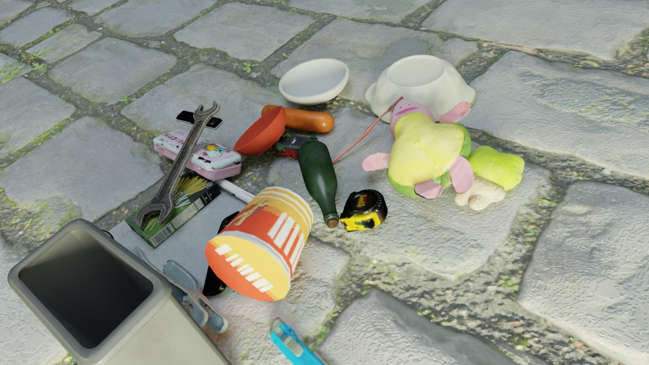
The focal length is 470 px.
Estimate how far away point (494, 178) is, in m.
0.67
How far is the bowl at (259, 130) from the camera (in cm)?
86.9
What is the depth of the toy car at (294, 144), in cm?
84.7
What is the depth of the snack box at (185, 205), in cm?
81.8
